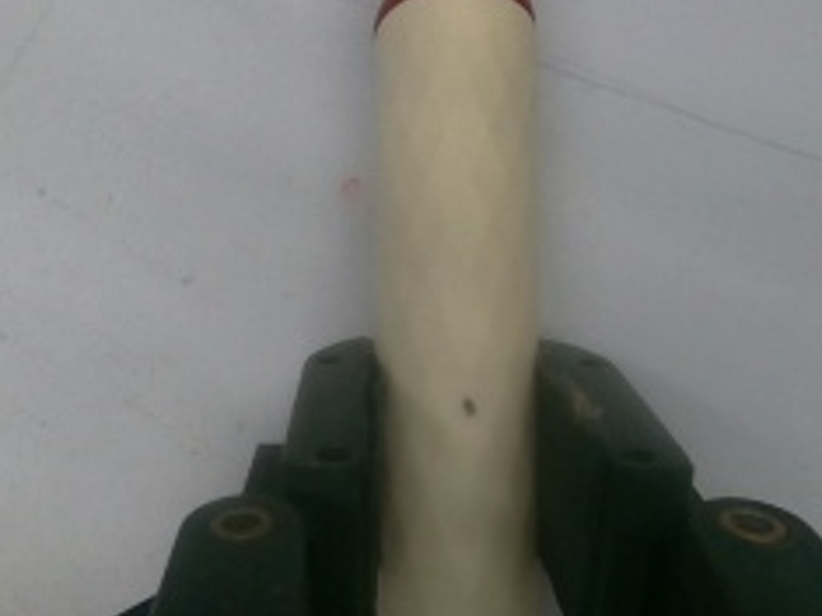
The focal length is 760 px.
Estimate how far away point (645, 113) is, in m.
0.125
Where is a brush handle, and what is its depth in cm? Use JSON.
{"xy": [456, 386], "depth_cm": 8.6}
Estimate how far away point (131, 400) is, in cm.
11.4
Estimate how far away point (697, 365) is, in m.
0.115
